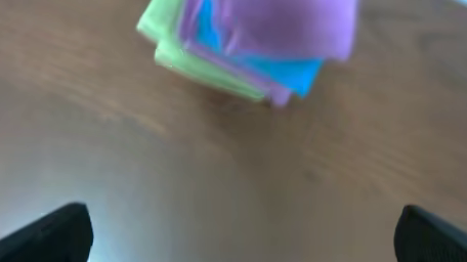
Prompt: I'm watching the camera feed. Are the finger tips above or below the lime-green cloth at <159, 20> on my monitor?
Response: below

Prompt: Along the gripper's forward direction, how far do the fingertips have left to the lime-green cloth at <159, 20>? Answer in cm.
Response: 28.2

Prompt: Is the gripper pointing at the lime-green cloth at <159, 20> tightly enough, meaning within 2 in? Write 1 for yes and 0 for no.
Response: 0

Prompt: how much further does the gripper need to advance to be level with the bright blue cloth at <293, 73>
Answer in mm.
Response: 259

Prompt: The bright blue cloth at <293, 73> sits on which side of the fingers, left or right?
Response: right

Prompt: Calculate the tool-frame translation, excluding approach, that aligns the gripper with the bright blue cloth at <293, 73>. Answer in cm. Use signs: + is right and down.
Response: (5.6, 5.4)

